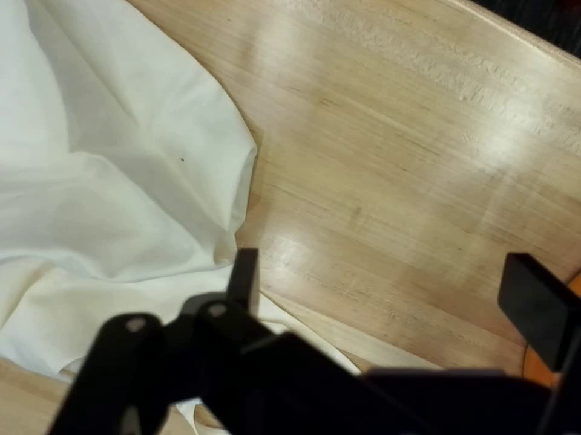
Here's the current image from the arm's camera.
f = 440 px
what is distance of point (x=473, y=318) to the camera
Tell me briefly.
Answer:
Around 368 mm.
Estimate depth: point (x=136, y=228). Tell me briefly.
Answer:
It's 262 mm away.
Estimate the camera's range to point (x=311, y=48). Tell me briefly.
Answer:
Depth: 294 mm.
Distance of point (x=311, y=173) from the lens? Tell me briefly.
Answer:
It's roughly 330 mm from the lens.
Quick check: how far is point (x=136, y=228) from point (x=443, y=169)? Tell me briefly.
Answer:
That's roughly 212 mm.
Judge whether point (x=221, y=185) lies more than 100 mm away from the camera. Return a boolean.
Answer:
True
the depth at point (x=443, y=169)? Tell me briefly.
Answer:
Roughly 318 mm from the viewpoint.
